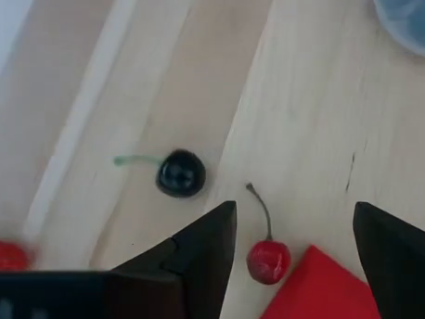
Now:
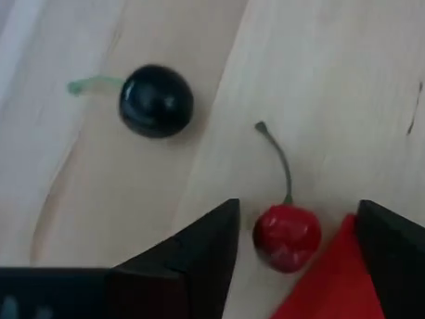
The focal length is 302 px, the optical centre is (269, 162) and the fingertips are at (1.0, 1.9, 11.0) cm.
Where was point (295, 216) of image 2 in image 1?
[274, 248]
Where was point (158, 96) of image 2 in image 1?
[182, 171]
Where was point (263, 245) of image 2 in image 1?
[253, 267]
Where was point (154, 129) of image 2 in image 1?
[179, 192]
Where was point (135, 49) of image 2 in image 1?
[162, 133]
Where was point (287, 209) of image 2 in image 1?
[268, 243]
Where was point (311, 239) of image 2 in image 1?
[284, 262]
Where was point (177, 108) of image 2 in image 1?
[195, 179]
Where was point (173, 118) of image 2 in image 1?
[192, 185]
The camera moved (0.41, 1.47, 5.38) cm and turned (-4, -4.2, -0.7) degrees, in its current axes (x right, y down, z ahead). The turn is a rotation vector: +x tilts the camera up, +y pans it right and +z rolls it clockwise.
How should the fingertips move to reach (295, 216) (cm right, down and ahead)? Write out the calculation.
Same point in image 1: (274, 248)
Lens distortion: small, but the shift is too small to rely on once the turn is undone
Depth ≈ 9.3 cm
Right of the camera = (x − centre x) × depth / focal length = (295 − 269) × 9.3 / 302 = 0.8 cm
Down from the camera = (y − centre y) × depth / focal length = (216 − 162) × 9.3 / 302 = 1.7 cm
From the fingertips = (right, down, depth) − fingertips = (0.8, 1.7, 9.3) − (1.0, 1.9, 11.0) = (-0.2, -0.2, -1.7) cm
Would the fingertips close on that exact spot? yes
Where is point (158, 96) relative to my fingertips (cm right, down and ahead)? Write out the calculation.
Same point in image 1: (182, 171)
Lens distortion: small
Corrected for the turn = (182, 171) rotated by (4, 4.2, 0.7) degrees = (206, 149)
Parallax in y = 149 − 96 = 53 px
Pixels from centre = 149 − 162 = -13 px
Depth = (focal length × move down − pixels from centre × move ahead) / parallax = (302 × 1.47 − (-13) × 5.38) / 53 = (443.94 − (-69.94)) / 53 = 513.88 / 53 = 9.7 cm
Right of the camera = (x − centre x) × depth / focal length = (158 − 269) × 9.7 / 302 = -3.6 cm
Down from the camera = (y − centre y) × depth / focal length = (96 − 162) × 9.7 / 302 = -2.1 cm
From the fingertips = (right, down, depth) − fingertips = (-3.6, -2.1, 9.7) − (1.0, 1.9, 11.0) = (-4.6, -4.0, -1.3) cm
Would the fingertips close on that exact spot? no
